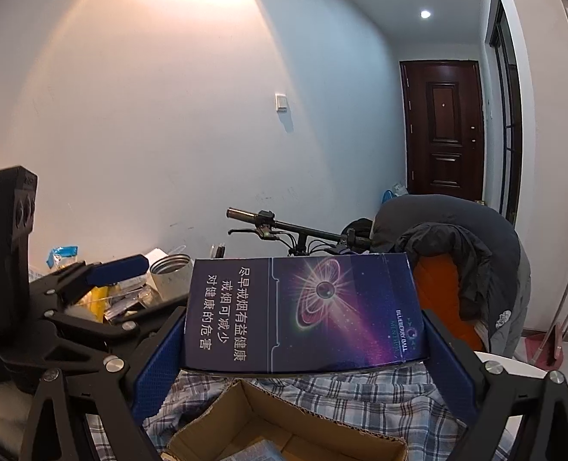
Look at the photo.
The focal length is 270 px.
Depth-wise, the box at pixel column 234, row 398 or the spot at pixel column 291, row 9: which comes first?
The box at pixel column 234, row 398.
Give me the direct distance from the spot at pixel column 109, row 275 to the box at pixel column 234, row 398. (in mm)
205 mm.
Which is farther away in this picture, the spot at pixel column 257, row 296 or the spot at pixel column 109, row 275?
The spot at pixel column 109, row 275.
